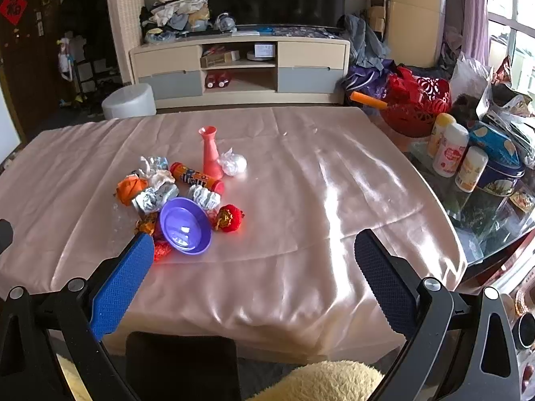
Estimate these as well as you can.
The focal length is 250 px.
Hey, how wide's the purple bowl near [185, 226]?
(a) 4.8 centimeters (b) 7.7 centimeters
b
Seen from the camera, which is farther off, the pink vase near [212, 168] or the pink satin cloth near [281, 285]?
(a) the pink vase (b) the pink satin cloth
a
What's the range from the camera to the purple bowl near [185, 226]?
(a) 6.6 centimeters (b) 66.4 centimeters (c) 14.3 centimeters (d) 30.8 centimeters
d
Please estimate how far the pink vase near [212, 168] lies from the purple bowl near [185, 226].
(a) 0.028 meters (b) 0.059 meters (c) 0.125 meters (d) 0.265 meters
c
